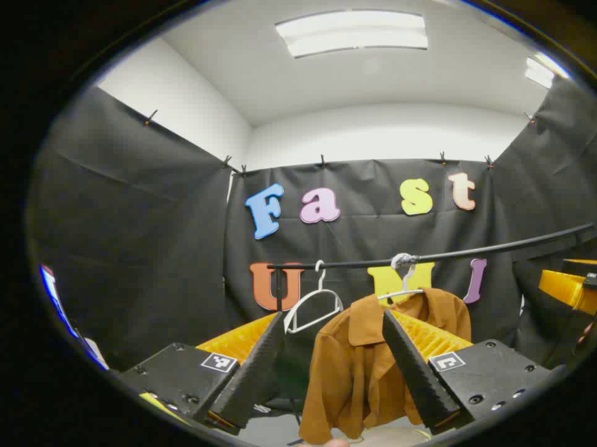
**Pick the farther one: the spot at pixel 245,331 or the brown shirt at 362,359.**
The brown shirt at 362,359.

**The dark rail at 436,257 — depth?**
29.0 cm.

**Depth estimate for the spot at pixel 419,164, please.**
88.5 cm.

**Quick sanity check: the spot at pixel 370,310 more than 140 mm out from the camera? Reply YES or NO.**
YES.

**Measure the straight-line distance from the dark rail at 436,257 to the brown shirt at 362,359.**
26.3 cm.

